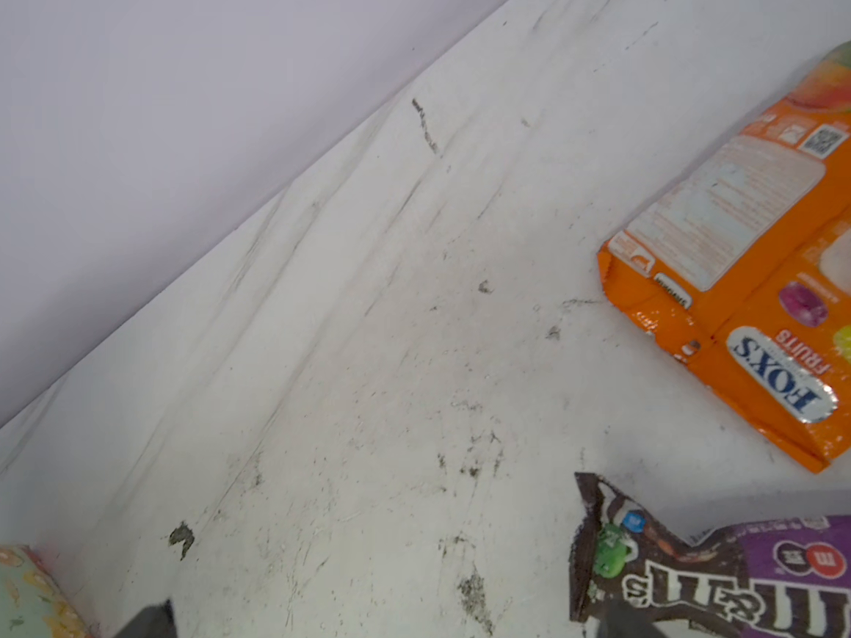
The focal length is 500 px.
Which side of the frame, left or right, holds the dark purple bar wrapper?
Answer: right
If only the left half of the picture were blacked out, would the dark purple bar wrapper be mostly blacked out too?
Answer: no
